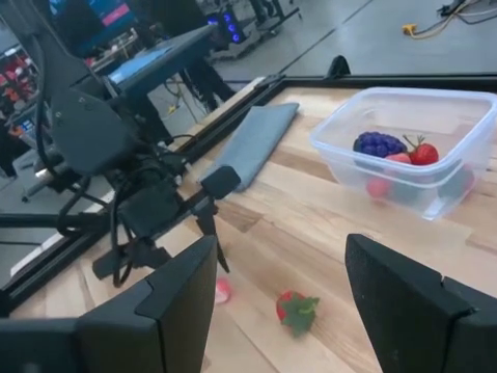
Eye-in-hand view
width across the strawberry at <296, 307>: 3.7 cm
distance camera to the strawberry at <296, 307>: 31.6 cm
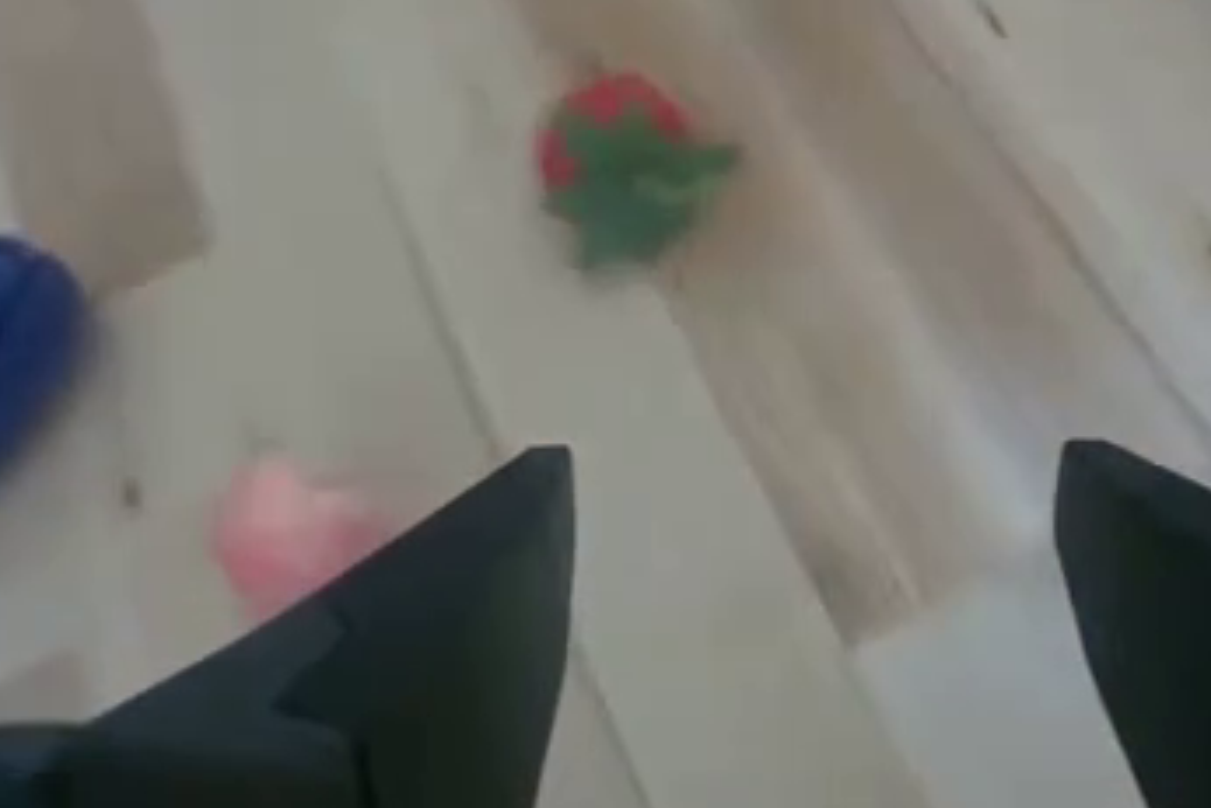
distance camera to the strawberry at <631, 176>: 23.1 cm
